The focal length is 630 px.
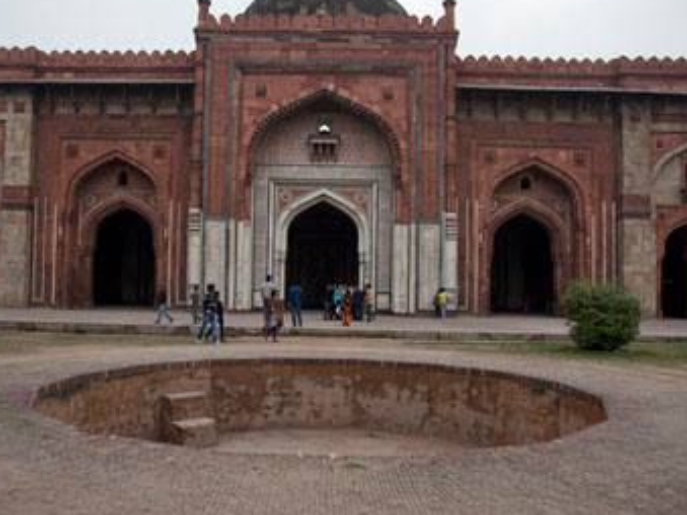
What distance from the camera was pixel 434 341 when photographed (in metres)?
12.3

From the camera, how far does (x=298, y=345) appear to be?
10658mm

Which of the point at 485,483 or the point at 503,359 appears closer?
the point at 485,483

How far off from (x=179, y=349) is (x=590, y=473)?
6875mm

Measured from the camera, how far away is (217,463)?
11.7 ft

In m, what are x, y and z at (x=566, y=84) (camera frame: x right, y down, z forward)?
(6.79, -5.28, 19.78)

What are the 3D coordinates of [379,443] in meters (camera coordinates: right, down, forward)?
(0.43, 2.19, 7.43)

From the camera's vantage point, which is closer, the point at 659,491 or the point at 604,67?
the point at 659,491

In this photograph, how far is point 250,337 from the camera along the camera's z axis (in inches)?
485

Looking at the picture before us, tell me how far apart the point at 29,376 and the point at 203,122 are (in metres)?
13.0

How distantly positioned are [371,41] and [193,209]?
7.13 m

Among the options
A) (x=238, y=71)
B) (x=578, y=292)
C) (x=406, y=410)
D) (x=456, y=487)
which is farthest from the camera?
(x=238, y=71)

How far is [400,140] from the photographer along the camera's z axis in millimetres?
18443

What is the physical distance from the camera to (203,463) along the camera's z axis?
357 cm

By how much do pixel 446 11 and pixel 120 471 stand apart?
18126 mm

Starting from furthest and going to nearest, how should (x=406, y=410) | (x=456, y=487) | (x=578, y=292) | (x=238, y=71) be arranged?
(x=238, y=71) > (x=578, y=292) > (x=406, y=410) > (x=456, y=487)

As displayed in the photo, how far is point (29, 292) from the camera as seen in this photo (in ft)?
63.5

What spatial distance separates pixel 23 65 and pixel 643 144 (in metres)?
19.3

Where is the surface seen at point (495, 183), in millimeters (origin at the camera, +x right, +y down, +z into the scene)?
(4658, -2263, 19754)

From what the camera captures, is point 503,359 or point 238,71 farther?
point 238,71

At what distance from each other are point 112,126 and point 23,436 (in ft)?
56.8

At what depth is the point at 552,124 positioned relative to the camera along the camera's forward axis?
20057mm

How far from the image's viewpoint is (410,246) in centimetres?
1823
